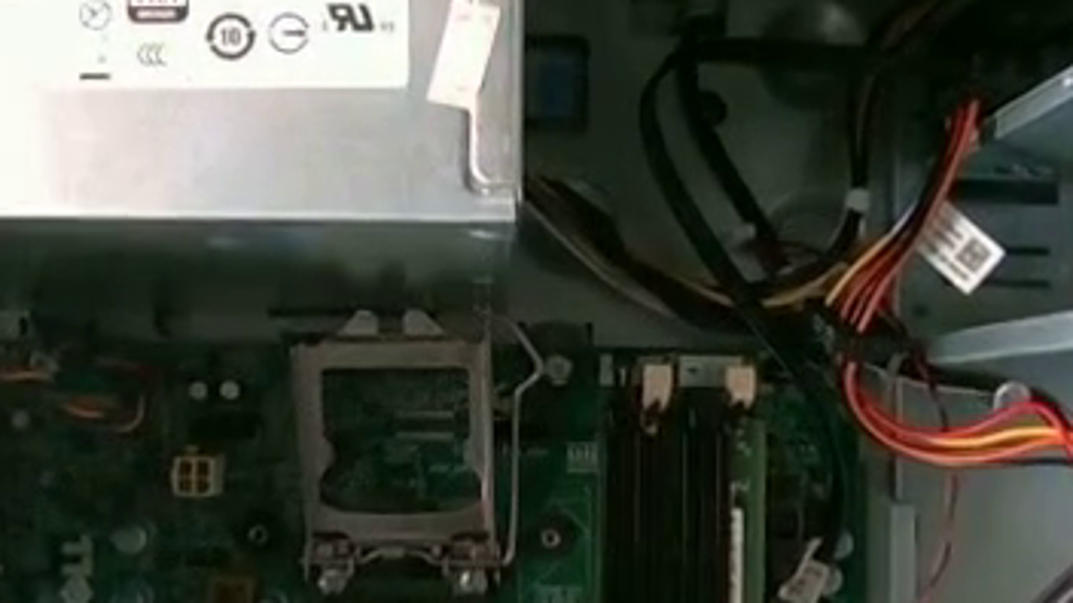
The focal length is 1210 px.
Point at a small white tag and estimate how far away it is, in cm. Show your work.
Pixel: (467, 44)
Edge pixels: (450, 104), (478, 4)
Size in the image = √((478 - 450)² + (104 - 4)²) = 104 px
Real size ≈ 1.5 cm
Distance = focal length × real size / size in the image = 1210 × 1.5 / 104 = 17.5 cm
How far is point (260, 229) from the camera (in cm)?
17.9
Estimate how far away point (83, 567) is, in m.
0.31
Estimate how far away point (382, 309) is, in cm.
28.7
